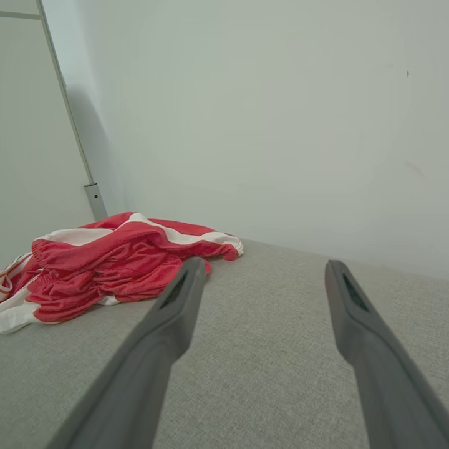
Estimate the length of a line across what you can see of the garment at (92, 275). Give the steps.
Actual span ≈ 9.5 cm
Endpoints: (80, 228), (99, 303)
Span in the image = √((99 - 80)² + (303 - 228)²) = 77 px
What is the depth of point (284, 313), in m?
0.305
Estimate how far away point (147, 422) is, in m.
0.064
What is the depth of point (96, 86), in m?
1.033
